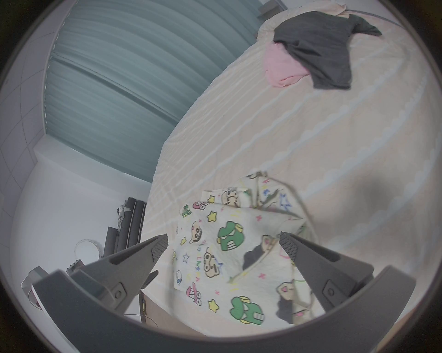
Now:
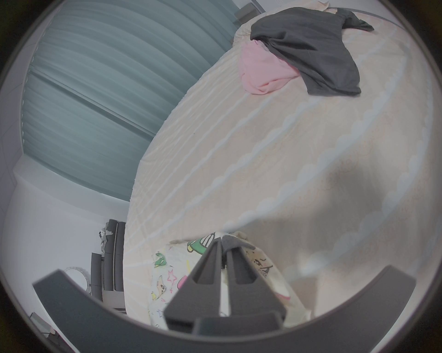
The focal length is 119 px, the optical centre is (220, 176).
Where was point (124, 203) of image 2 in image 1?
[144, 183]
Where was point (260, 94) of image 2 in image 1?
[279, 87]
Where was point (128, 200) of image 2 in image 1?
[149, 179]
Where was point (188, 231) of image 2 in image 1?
[219, 183]
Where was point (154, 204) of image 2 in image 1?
[184, 172]
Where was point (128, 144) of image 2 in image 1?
[153, 128]
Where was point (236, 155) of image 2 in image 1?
[259, 128]
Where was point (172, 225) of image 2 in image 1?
[204, 182]
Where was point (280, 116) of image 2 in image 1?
[292, 102]
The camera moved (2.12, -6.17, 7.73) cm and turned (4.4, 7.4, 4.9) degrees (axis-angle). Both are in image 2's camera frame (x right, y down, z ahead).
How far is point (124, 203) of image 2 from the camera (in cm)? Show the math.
Same point in image 1: (144, 183)
Lens distortion: too large to triangulate
Depth ~ 184.4 cm
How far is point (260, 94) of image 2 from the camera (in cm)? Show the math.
Same point in image 1: (279, 87)
Lens distortion: too large to triangulate
Depth ~ 20.4 cm
